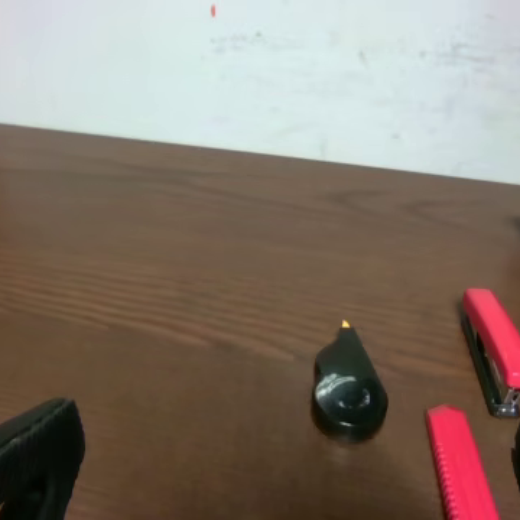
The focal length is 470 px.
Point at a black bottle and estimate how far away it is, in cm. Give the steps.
Position in the image: (348, 395)
Endpoints: (323, 349), (365, 438)
Size in the image = √((365 − 323)² + (438 − 349)²) = 98 px
True size ≈ 6.1 cm
Depth = focal length × true size / size in the image = 470 × 6.1 / 98 = 29.3 cm
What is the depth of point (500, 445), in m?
0.281
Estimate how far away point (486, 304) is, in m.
0.332
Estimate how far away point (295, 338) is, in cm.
34.6
